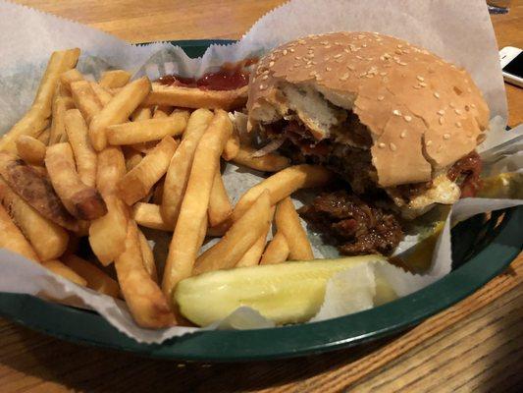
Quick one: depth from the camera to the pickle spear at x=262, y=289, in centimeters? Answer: 32
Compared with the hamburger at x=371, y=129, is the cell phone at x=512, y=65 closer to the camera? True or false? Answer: False
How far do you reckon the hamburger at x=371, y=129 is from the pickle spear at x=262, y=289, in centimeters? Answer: 10
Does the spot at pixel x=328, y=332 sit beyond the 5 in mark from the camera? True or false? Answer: True
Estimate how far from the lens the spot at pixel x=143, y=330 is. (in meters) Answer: 0.29
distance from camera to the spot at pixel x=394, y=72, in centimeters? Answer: 37
